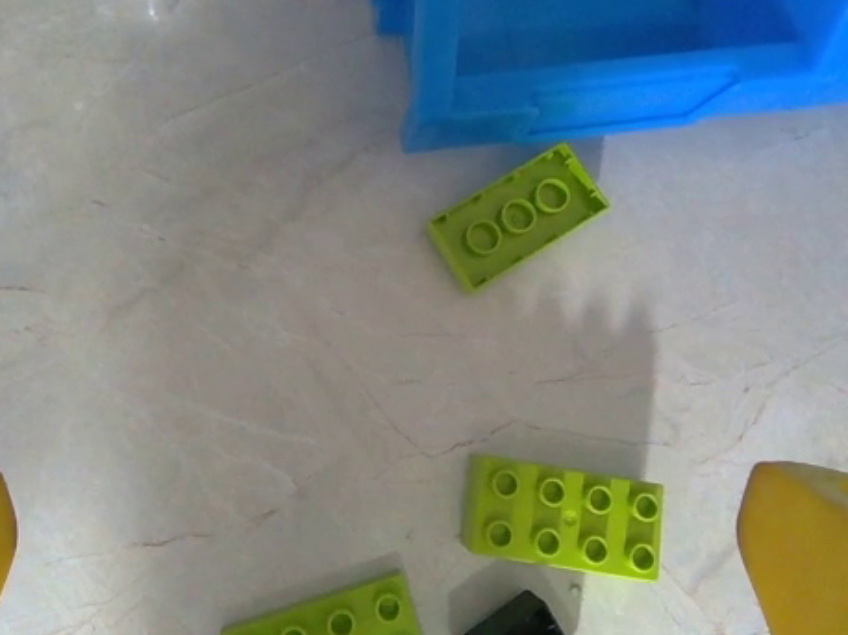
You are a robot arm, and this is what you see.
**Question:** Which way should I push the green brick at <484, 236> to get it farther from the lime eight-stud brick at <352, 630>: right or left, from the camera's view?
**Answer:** right

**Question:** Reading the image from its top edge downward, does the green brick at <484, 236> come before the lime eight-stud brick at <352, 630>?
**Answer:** yes

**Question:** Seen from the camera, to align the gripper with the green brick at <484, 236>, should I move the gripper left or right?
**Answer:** right

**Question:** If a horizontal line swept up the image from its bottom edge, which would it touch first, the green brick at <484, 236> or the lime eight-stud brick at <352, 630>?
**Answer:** the lime eight-stud brick

